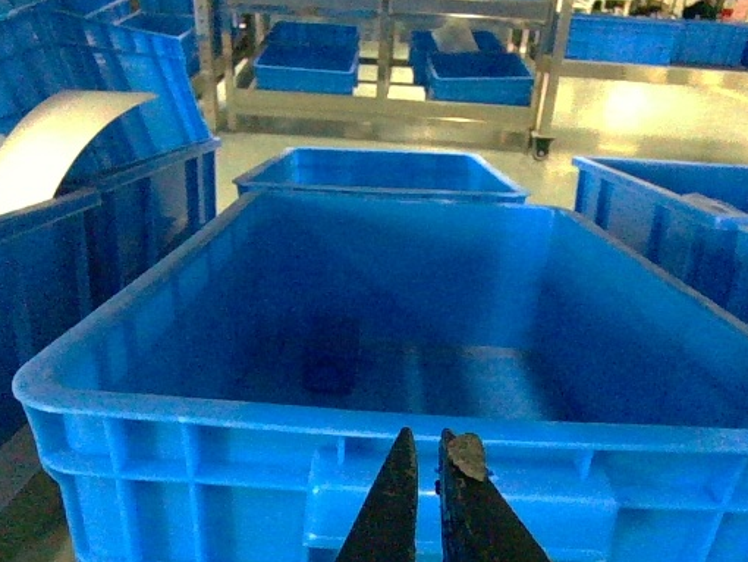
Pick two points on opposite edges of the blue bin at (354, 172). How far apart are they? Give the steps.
Actual size ≈ 32.3 cm
Endpoints: (251, 170), (505, 177)
Apparent size = √((505 − 251)² + (177 − 170)²) = 254 px
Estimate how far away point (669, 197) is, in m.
0.664
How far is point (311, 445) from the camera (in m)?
0.200
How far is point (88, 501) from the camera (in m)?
0.217
